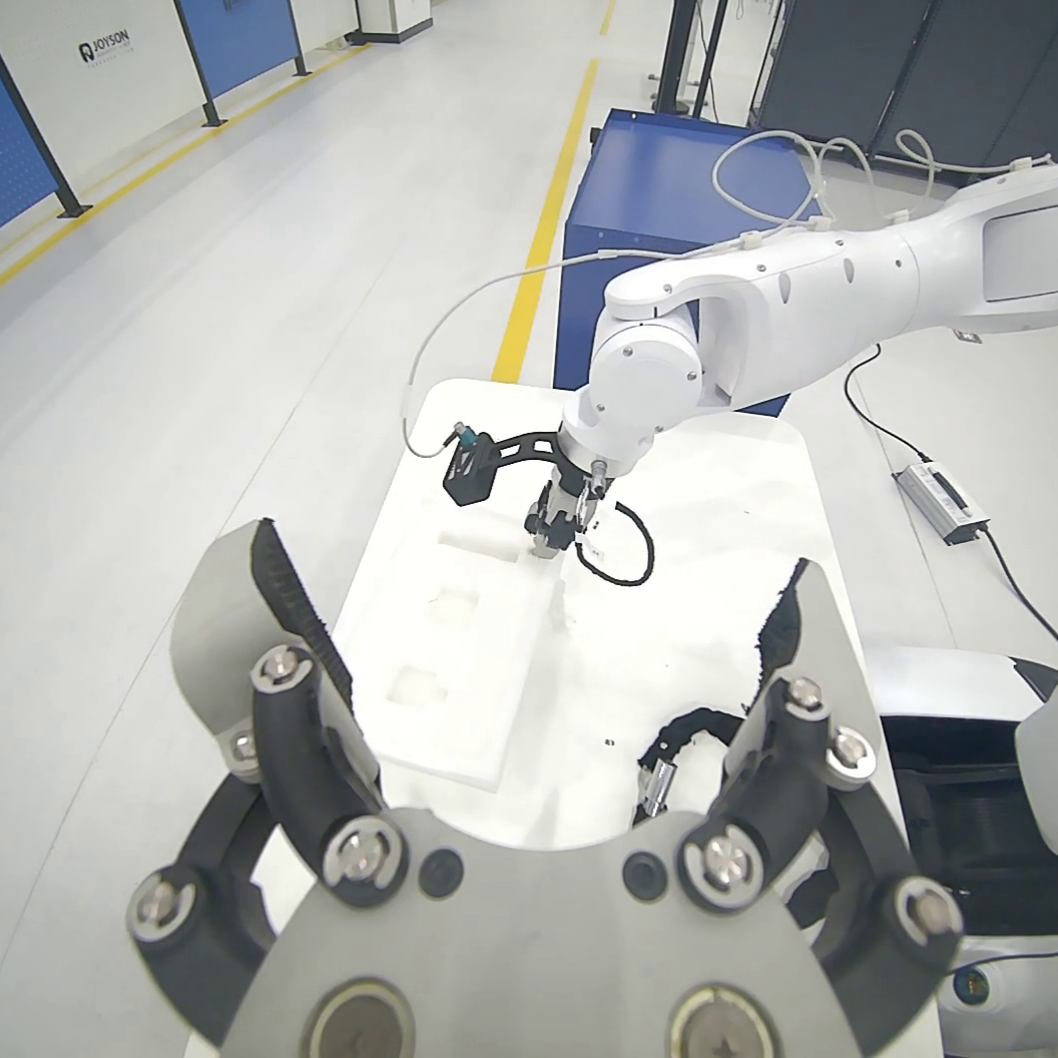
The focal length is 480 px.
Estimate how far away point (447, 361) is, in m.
1.76
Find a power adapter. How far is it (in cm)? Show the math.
Position in the image: (955, 516)
Edge pixels: (912, 464), (973, 538)
Size in pixels = sqrt((973 - 912)^2 + (538 - 464)^2) = 96 px
True size ≈ 28.5 cm
Distance from the camera = focal length * true size / size in pixels = 480 * 28.5 / 96 = 142.5 cm
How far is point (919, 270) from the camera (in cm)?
29.7
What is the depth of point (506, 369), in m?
1.75
